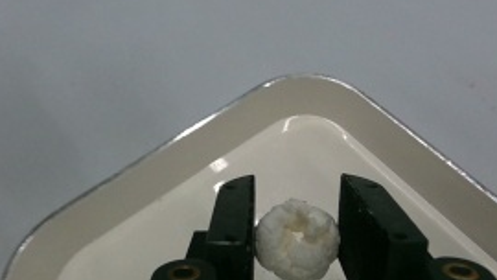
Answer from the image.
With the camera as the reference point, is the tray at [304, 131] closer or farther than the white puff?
farther
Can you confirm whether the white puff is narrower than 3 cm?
yes
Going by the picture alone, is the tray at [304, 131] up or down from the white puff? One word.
up
